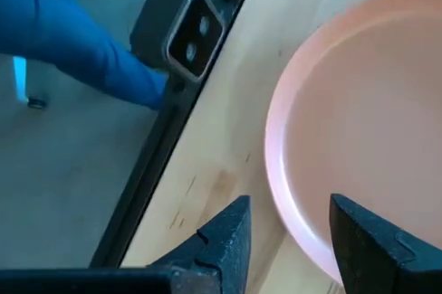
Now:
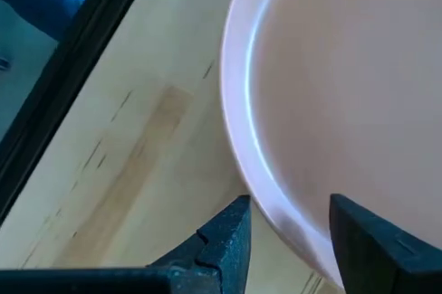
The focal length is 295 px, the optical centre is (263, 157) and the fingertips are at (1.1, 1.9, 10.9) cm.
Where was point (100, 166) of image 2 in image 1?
[180, 227]
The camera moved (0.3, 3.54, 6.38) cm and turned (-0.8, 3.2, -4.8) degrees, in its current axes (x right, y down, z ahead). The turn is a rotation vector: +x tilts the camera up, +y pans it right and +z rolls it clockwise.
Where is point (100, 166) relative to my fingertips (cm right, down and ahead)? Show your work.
In image 1: (180, 227)
Lens distortion: small
Corrected for the turn = (180, 227) rotated by (0.8, -3.2, 4.8) degrees = (157, 216)
Shift in x = 157 - 100 = 57 px
Pixels from centre = 157 - 263 = -106 px
Depth = (focal length * move right - pixels from centre * move ahead) / shift = (295 * 0.3 - (-106) * 6.38) / 57 = (88.5 - (-676.28)) / 57 = 764.78 / 57 = 13.4 cm
Right of the camera = (x - centre x) * depth / focal length = (100 - 263) * 13.4 / 295 = -7.4 cm
Down from the camera = (y - centre y) * depth / focal length = (166 - 157) * 13.4 / 295 = 0.4 cm
From the fingertips = (right, down, depth) - fingertips = (-7.4, 0.4, 13.4) - (1.1, 1.9, 10.9) = (-8.5, -1.5, 2.5) cm
Would the fingertips close on that exact spot? no
